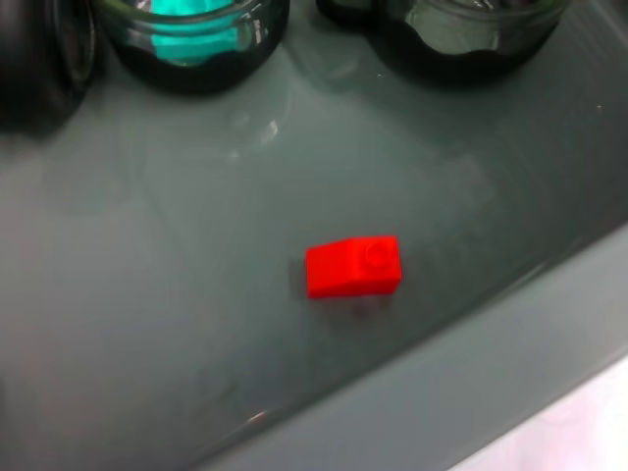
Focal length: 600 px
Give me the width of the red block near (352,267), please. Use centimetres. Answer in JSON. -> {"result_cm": 3.3}
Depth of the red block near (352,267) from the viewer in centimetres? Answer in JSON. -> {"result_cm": 19.7}
